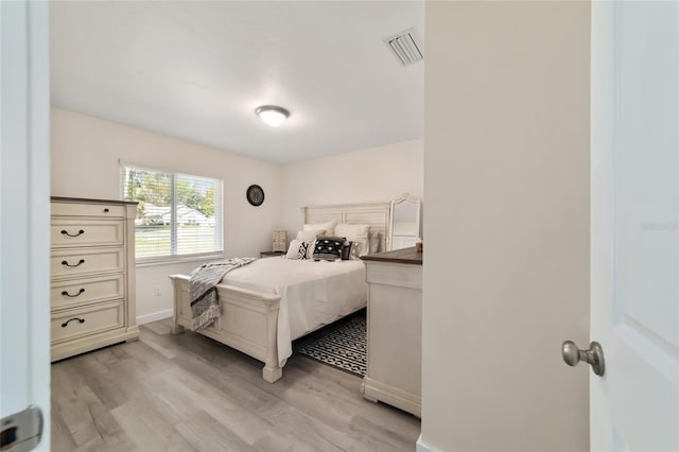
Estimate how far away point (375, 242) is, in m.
3.846
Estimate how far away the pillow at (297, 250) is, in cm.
378.1
